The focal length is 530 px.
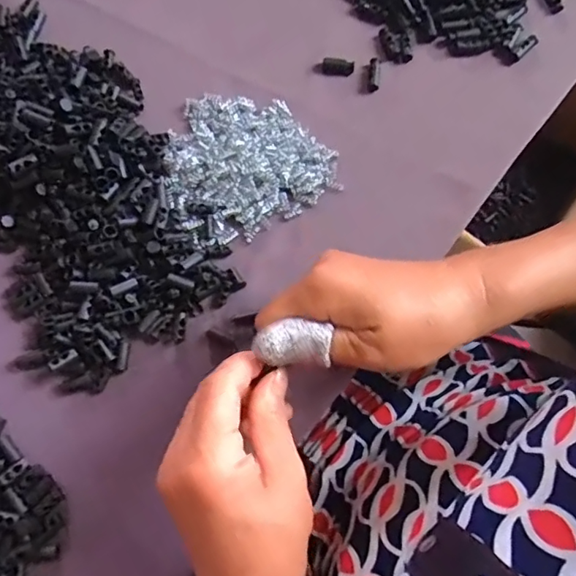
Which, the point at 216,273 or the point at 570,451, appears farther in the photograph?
the point at 216,273

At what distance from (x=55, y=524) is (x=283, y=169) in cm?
27.1

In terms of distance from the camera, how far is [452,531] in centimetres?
23.5

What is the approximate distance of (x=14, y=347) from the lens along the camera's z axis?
0.354m

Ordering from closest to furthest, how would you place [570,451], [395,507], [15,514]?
[570,451] → [395,507] → [15,514]

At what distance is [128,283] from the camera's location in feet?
1.149

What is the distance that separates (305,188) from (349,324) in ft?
0.467

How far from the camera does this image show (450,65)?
0.417m

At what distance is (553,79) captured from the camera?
0.419 meters

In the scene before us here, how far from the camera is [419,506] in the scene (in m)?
0.282

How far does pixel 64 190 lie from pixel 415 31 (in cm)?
28.9

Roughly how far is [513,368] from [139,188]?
0.938 ft

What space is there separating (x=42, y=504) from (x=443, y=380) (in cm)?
27.4

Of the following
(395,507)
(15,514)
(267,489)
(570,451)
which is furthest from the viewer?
(15,514)

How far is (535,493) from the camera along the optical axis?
0.217 metres

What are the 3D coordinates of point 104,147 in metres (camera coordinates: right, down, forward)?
(-0.125, -0.096, 0.366)

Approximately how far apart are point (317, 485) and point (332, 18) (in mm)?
352

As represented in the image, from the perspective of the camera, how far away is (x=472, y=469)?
281 mm

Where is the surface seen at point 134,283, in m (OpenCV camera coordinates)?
(-0.101, -0.003, 0.352)

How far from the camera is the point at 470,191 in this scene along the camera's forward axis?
1.257 ft

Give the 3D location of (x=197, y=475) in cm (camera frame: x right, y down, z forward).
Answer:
(-3.9, 8.2, 23.4)

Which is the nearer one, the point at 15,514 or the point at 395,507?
the point at 395,507

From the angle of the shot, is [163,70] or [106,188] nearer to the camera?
[106,188]
